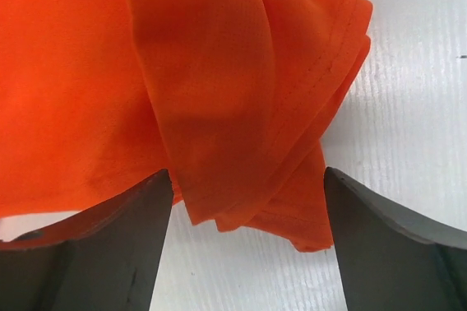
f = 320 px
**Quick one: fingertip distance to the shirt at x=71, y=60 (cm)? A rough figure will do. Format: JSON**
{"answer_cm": 11}

